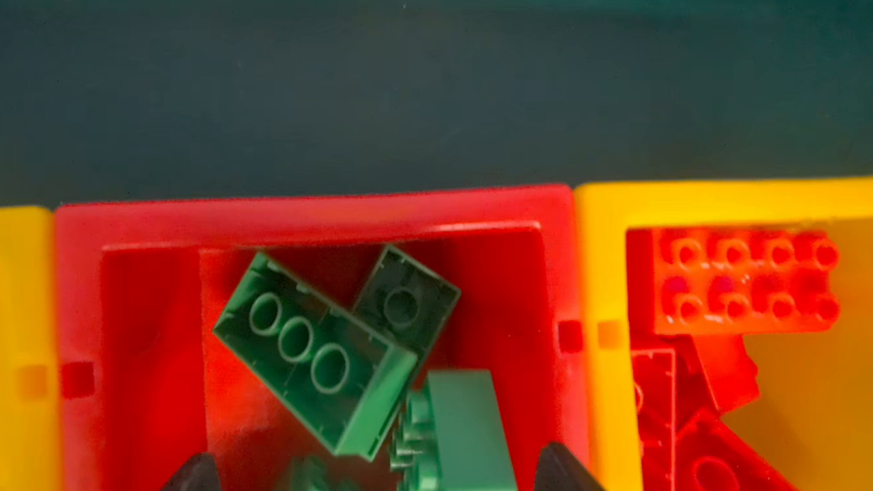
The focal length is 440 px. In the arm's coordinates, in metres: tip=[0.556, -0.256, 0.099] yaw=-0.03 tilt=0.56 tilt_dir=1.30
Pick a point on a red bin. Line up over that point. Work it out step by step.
Red bin: at (314, 211)
Going straight down, the gripper lands at: (356, 384)
Error right in the image ≈ -0.012 m
Error up in the image ≈ 0.047 m
Image right, in the arm's axes = (cos(yaw), sin(yaw)) = (cos(-0.03), sin(-0.03)) = (1.000, -0.030)
Image up, in the arm's axes = (-sin(yaw), cos(yaw)) = (0.030, 1.000)
Move = error right × image right + error up × image up = -0.012 × (1.000, -0.030) + 0.047 × (0.030, 1.000) = (-0.011, 0.047) m
Goal = tip + move = (0.556, -0.256) + (-0.011, 0.047) = (0.545, -0.209) m
Distance to move = √((-0.011)² + 0.047²) = 0.048 m
Lined up to begin with (within 0.02 m)? 0.048 ≥ 0.02, so no
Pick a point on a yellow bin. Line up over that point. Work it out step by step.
Yellow bin: at (781, 202)
Going straight down, the gripper lands at: (356, 384)
Error right in the image ≈ 0.112 m
Error up in the image ≈ 0.048 m
Image right, in the arm's axes = (cos(yaw), sin(yaw)) = (cos(-0.03), sin(-0.03)) = (1.000, -0.030)
Image up, in the arm's axes = (-sin(yaw), cos(yaw)) = (0.030, 1.000)
Move = error right × image right + error up × image up = 0.112 × (1.000, -0.030) + 0.048 × (0.030, 1.000) = (0.113, 0.045) m
Goal = tip + move = (0.556, -0.256) + (0.113, 0.045) = (0.669, -0.211) m
Distance to move = √(0.113² + 0.045²) = 0.122 m
Lined up to begin with (within 0.02 m)? 0.122 ≥ 0.02, so no
